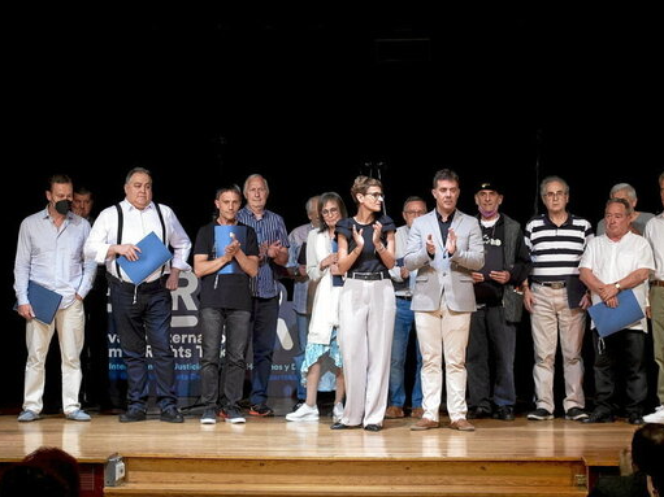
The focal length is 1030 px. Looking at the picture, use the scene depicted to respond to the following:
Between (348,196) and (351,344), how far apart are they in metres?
2.92

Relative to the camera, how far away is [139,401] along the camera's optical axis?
7.03 m

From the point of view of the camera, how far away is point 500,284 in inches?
279

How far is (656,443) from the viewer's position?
3.32 meters

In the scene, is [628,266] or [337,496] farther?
[628,266]

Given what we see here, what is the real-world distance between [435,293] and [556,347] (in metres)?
1.66

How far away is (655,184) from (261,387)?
12.2 feet

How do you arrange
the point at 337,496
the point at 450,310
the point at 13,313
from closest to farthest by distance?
the point at 337,496 < the point at 450,310 < the point at 13,313

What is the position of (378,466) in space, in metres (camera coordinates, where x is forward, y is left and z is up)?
(5.36, -0.24, -1.14)

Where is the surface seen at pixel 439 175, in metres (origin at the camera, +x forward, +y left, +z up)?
(6.48, -0.68, 0.46)

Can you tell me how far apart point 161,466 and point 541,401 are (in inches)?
114

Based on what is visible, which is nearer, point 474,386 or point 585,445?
point 585,445

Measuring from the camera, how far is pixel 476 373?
280 inches

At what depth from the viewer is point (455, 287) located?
21.0 ft

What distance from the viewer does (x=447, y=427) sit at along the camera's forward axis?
6587mm

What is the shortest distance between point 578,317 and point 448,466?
2087 mm

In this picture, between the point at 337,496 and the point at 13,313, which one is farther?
the point at 13,313

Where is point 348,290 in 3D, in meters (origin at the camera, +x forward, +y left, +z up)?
(6.44, -0.11, -0.26)

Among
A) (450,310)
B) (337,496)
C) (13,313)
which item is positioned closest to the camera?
(337,496)

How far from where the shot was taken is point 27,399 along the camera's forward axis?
7.14 m

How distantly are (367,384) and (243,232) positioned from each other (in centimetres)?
130

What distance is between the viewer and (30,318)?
707 cm

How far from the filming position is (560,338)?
7147mm
